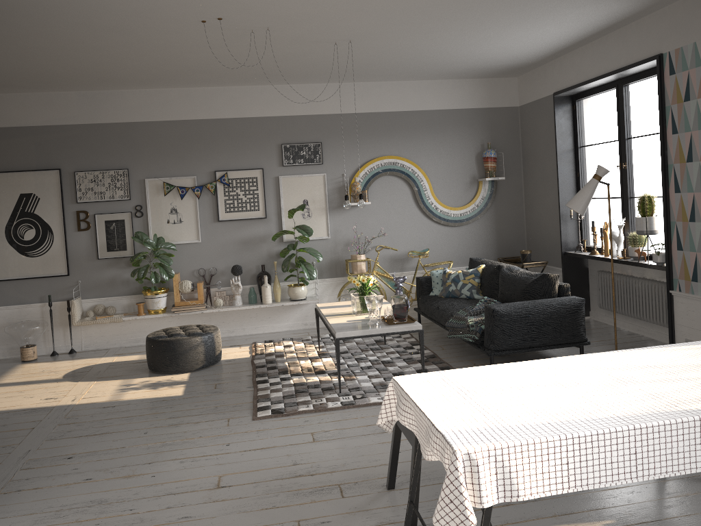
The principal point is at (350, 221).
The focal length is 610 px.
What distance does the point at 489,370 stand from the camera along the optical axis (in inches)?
103

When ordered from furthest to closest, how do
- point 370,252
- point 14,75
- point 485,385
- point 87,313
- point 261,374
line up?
point 370,252 → point 87,313 → point 14,75 → point 261,374 → point 485,385

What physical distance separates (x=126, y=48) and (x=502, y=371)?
4.33 m

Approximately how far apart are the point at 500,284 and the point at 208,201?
11.6ft

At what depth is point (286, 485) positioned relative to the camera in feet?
11.0

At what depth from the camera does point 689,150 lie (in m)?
4.93

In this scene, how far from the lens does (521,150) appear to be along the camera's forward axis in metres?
7.89

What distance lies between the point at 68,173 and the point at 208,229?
66.9 inches

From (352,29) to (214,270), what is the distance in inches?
138

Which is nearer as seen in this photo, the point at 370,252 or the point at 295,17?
the point at 295,17

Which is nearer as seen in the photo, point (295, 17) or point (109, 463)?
point (109, 463)

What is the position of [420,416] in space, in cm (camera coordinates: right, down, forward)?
(25, 70, 218)

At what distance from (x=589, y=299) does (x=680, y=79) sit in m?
2.94

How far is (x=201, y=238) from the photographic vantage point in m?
7.25

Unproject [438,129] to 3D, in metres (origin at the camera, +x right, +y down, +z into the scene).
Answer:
(1.12, -1.17, 7.71)

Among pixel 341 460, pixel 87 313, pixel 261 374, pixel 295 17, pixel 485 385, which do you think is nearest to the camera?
pixel 485 385

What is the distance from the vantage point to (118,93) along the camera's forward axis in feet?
23.1

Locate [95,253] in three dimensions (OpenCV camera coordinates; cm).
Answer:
(-297, 37, 706)

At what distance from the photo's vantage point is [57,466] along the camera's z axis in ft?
12.5

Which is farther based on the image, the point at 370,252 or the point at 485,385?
the point at 370,252

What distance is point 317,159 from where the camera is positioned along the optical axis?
744cm

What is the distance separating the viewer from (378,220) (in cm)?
761

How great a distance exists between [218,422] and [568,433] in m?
3.12
